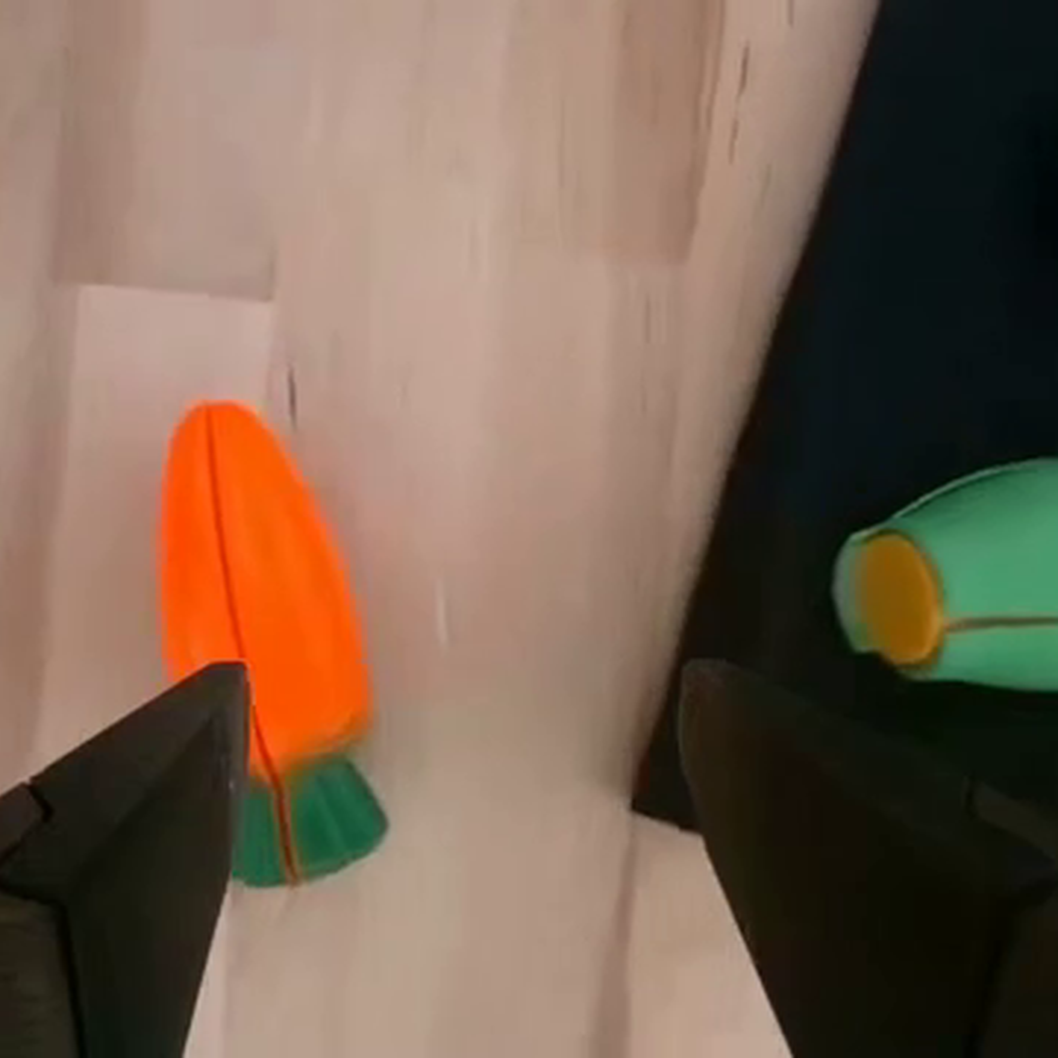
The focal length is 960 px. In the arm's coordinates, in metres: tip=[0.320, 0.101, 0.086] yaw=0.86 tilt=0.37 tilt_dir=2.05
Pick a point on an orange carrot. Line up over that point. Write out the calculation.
Orange carrot: at (257, 624)
Where the gripper would land: (375, 615)
Offset right in the image ≈ -0.025 m
Offset up in the image ≈ 0.002 m
Image right, in the arm's axes = (cos(yaw), sin(yaw)) = (cos(0.86), sin(0.86)) = (0.652, 0.758)
Image up, in the arm's axes = (-sin(yaw), cos(yaw)) = (-0.758, 0.652)
Move = offset right × image right + offset up × image up = -0.025 × (0.652, 0.758) + 0.002 × (-0.758, 0.652) = (-0.018, -0.018) m
Target = tip + move = (0.320, 0.101) + (-0.018, -0.018) = (0.302, 0.083) m
Length of the move = √((-0.018)² + (-0.018)²) = 0.025 m
Lined up to begin with (within 0.02 m)? 0.025 ≥ 0.02, so no
